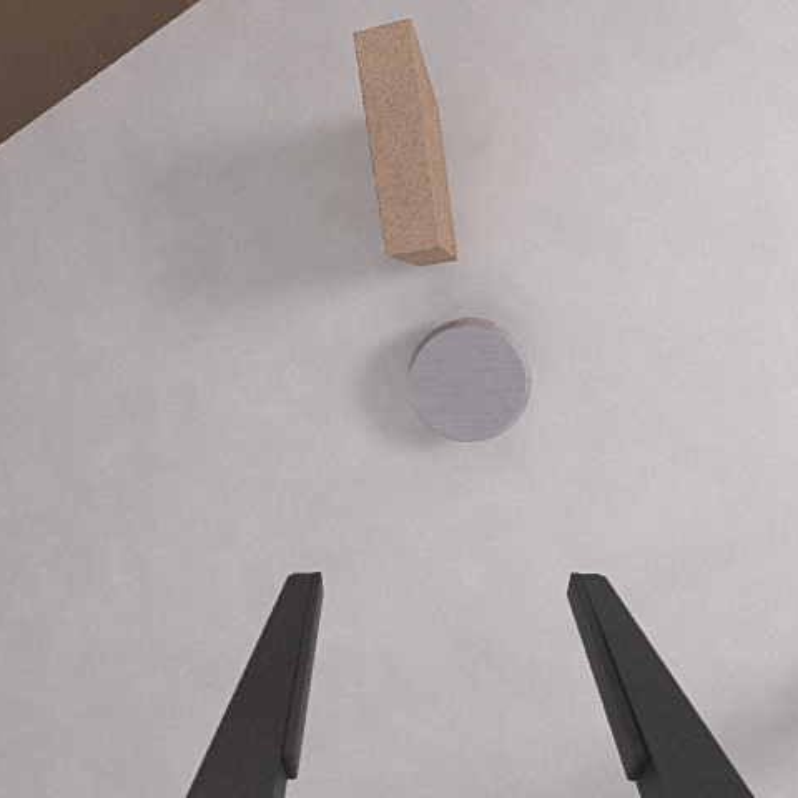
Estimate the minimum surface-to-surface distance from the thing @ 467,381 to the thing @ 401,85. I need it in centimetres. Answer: 4.0
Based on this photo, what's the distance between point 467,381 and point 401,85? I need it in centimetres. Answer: 18.4
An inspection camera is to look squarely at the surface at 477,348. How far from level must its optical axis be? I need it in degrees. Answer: 90
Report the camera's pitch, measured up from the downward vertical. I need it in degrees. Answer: 14
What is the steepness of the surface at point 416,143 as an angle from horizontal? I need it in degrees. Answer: 1
